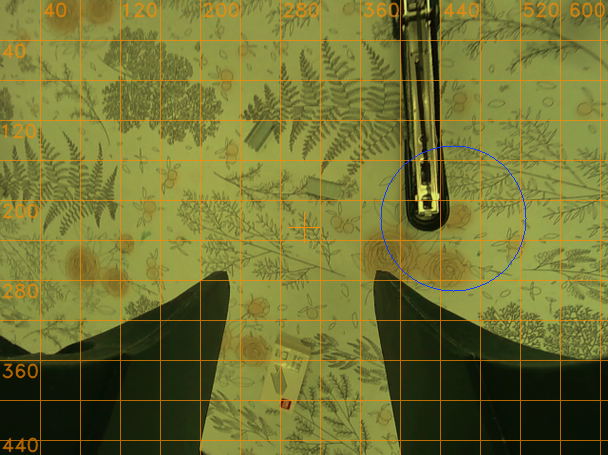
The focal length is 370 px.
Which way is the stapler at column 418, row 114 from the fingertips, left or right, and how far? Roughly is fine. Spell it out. Right eight centimetres.
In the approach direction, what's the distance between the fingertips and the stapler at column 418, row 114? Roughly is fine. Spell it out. Thirteen centimetres.
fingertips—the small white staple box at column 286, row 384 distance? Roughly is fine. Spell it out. Eighteen centimetres.
